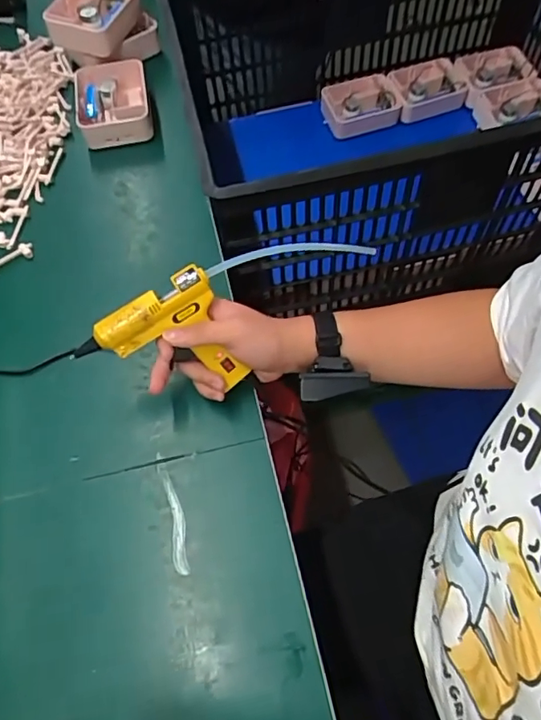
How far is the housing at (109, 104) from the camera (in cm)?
75.9
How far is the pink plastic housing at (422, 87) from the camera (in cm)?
98.2
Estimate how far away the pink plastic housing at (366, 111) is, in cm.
97.4
